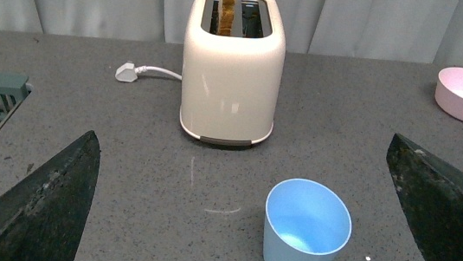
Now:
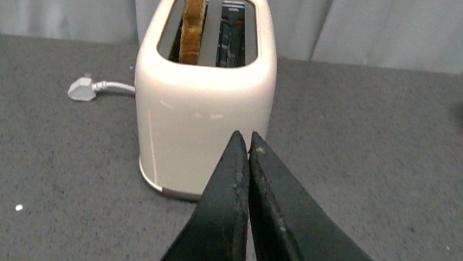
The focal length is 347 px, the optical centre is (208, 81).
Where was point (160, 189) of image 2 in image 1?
[198, 137]
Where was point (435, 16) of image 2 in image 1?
[407, 14]
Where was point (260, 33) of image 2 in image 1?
[271, 19]
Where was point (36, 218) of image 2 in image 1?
[105, 159]
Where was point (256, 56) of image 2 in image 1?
[271, 32]
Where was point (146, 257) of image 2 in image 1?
[192, 182]
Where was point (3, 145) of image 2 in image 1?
[69, 112]
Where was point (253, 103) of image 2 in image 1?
[270, 64]
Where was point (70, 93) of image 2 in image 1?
[117, 75]
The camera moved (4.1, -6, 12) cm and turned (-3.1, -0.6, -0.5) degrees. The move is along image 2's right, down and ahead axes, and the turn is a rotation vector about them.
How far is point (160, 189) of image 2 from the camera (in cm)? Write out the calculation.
Same point in image 1: (198, 137)
Lens distortion: small
Corrected for the turn = (198, 137) rotated by (3.1, 0.6, 0.5) degrees = (201, 118)
Shift in y = 118 - 189 = -71 px
Pixels from centre = 118 - 81 = 37 px
Depth = (focal length × move down - pixels from centre × move ahead) / shift = (347 × (-6) - 37 × 12) / (-71) = (-2082 - 444) / (-71) = -2526 / (-71) = 35.6 cm
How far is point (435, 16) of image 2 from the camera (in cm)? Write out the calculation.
Same point in image 1: (407, 14)
Lens distortion: small
Corrected for the turn = (407, 14) rotated by (3.1, 0.6, 0.5) degrees = (415, -4)
Shift in x = 415 - 435 = -20 px
Pixels from centre = 415 - 208 = 207 px
Depth = (focal length × move right - pixels from centre × move ahead) / shift = (347 × 4.1 - 207 × 12) / (-20) = (1422.7 - 2484) / (-20) = -1061.3 / (-20) = 53.1 cm
